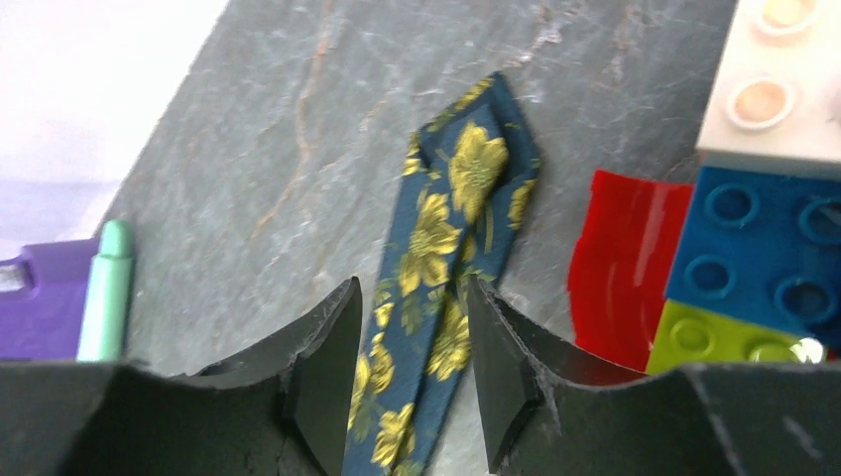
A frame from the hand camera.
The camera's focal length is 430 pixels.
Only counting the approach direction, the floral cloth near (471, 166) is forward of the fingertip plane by 5.9 cm.
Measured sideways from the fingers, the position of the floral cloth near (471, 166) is 2.4 cm right.
